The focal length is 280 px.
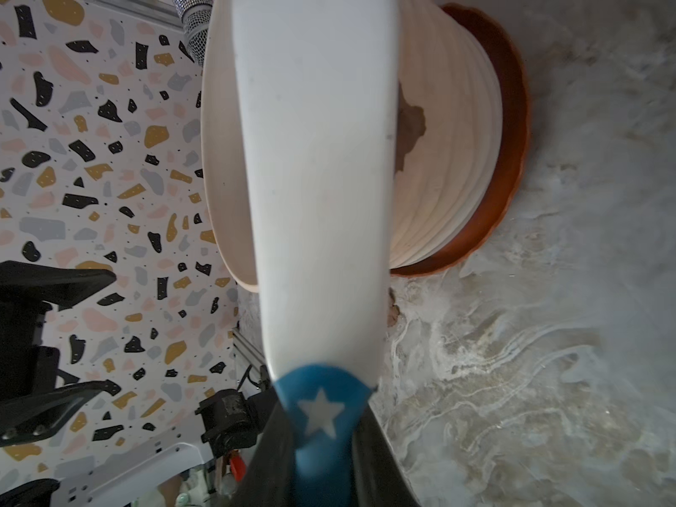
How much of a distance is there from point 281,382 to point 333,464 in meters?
0.02

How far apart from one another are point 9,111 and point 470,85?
0.80 metres

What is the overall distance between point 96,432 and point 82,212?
0.47 metres

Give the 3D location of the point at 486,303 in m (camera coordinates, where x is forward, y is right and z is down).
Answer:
(0.240, 0.121, 0.038)

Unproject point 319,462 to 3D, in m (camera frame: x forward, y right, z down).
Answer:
(0.066, -0.004, 0.045)

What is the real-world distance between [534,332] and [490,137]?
134 millimetres

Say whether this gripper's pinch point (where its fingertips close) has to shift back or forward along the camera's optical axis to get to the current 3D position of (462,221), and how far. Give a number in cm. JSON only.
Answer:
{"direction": "forward", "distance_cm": 11.3}

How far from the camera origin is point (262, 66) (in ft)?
0.16

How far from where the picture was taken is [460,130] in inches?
6.19

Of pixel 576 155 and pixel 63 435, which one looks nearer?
pixel 576 155

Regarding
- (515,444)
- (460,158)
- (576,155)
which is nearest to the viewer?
(460,158)

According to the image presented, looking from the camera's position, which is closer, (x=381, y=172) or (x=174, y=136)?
(x=381, y=172)

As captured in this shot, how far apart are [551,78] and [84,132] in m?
0.79

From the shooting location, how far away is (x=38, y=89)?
0.53m

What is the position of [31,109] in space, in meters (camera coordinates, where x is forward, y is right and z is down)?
(0.524, -0.604, -0.265)

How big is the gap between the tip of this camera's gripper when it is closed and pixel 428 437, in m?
0.26

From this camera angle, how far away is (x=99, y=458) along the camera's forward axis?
64.2 centimetres

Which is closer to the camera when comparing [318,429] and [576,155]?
[318,429]

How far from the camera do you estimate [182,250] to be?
70.7cm

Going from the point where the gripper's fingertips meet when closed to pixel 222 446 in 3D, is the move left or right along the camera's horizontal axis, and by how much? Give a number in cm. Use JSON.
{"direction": "left", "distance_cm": 18.3}

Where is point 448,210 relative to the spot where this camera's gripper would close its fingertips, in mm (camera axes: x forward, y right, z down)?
(88, 74, -75)

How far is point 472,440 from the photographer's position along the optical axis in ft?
0.85

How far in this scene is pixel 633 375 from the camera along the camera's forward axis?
0.580 ft

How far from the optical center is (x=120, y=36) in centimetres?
59.1

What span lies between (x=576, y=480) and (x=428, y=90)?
0.835 ft

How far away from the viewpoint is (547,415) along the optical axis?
213 mm

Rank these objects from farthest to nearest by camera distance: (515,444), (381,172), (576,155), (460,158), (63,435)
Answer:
(63,435) > (515,444) > (576,155) > (460,158) > (381,172)
